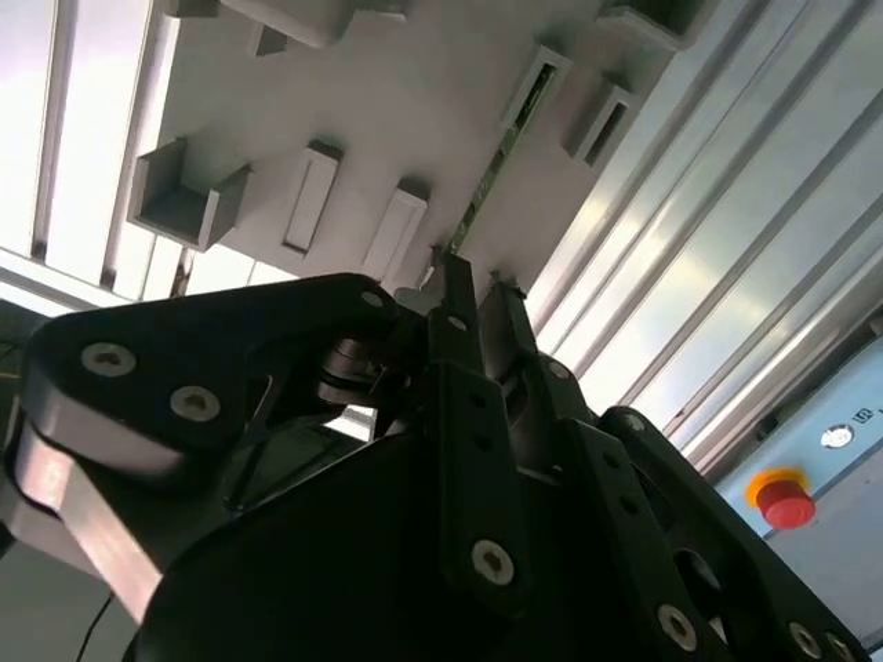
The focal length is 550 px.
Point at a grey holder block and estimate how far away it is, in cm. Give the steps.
Position in the image: (167, 207)
Edge pixels: (135, 171), (236, 215)
Size in the image = sqrt((236 - 135)^2 + (215 - 171)^2) = 110 px
Actual size: about 4.9 cm
Depth = focal length * actual size / size in the image = 550 * 4.9 / 110 = 24.5 cm
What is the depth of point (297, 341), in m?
0.096
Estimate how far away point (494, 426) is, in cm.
9.1
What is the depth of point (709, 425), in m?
0.355
